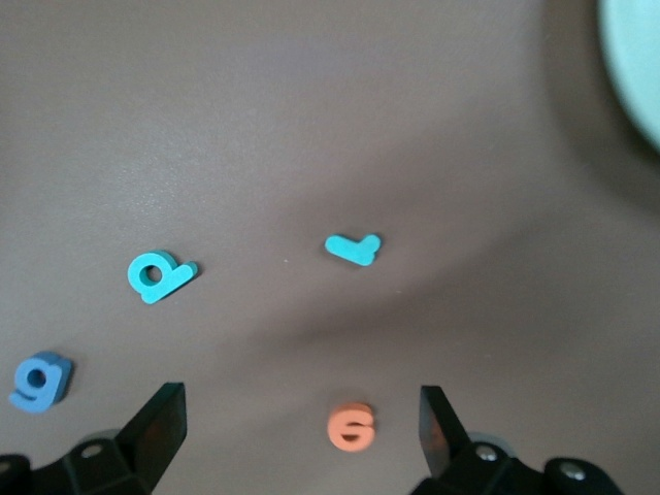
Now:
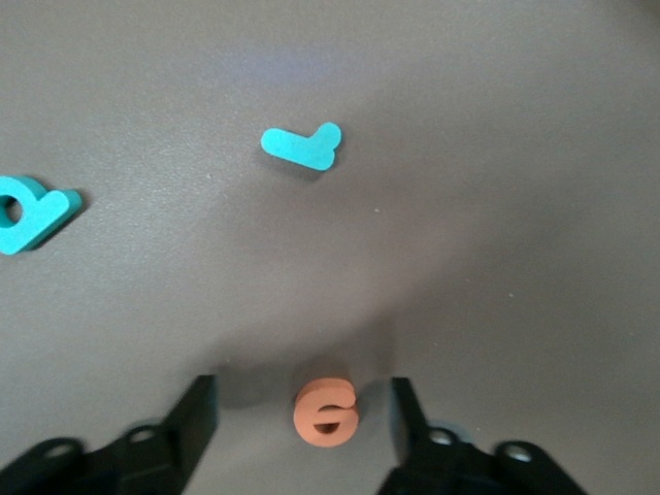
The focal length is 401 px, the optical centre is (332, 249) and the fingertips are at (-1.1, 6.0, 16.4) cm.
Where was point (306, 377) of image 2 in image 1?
[338, 401]
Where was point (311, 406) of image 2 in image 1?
[340, 422]
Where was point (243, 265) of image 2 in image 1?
[302, 322]
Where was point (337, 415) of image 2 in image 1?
[359, 429]
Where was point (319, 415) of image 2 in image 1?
[346, 428]
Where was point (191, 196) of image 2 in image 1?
[272, 273]
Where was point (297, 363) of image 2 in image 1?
[332, 391]
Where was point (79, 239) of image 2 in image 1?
[193, 295]
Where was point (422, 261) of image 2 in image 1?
[427, 327]
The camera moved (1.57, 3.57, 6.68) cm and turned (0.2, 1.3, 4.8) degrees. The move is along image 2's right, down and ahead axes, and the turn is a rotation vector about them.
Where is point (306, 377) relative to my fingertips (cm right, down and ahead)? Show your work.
Match in image 1: (338, 401)
Lens distortion: small
Without the rotation = (338, 401) rotated by (-0.2, -1.3, -4.8) degrees = (342, 402)
Parallax in x = 342 - 306 = 36 px
Pixels from centre = 342 - 332 = 10 px
Depth = (focal length * move right - pixels from centre * move ahead) / parallax = (401 * 1.57 - 10 * 6.68) / 36 = (629.57 - 66.8) / 36 = 562.77 / 36 = 15.6 cm
Right of the camera = (x - centre x) * depth / focal length = (306 - 332) * 15.6 / 401 = -1.0 cm
Down from the camera = (y - centre y) * depth / focal length = (377 - 249) * 15.6 / 401 = 5.0 cm
From the fingertips = (right, down, depth) - fingertips = (-1.0, 5.0, 15.6) - (-1.1, 6.0, 16.4) = (0.1, -1.0, -0.8) cm
Between the fingers? maybe
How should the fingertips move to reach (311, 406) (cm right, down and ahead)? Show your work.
Match in image 1: (340, 422)
Lens distortion: small
Without the rotation = (340, 422) rotated by (-0.2, -1.3, -4.8) degrees = (345, 423)
Parallax in x = 345 - 311 = 34 px
Pixels from centre = 345 - 332 = 13 px
Depth = (focal length * move right - pixels from centre * move ahead) / parallax = (401 * 1.57 - 13 * 6.68) / 34 = (629.57 - 86.84) / 34 = 542.73 / 34 = 16.0 cm
Right of the camera = (x - centre x) * depth / focal length = (311 - 332) * 16.0 / 401 = -0.8 cm
Down from the camera = (y - centre y) * depth / focal length = (406 - 249) * 16.0 / 401 = 6.3 cm
From the fingertips = (right, down, depth) - fingertips = (-0.8, 6.3, 16.0) - (-1.1, 6.0, 16.4) = (0.3, 0.3, -0.4) cm
Between the fingers? yes
